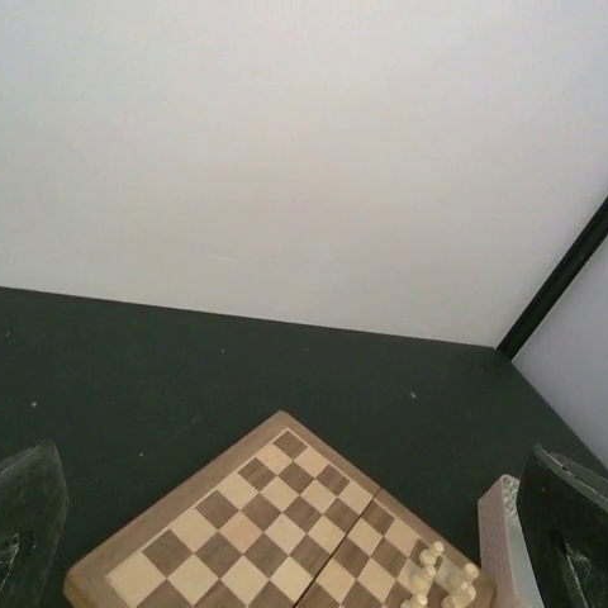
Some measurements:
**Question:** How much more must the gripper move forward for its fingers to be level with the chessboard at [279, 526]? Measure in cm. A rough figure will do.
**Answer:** 26

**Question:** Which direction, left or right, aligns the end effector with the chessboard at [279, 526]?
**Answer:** left

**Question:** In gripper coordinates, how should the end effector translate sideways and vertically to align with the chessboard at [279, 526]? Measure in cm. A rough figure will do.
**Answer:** 2 left, 31 down

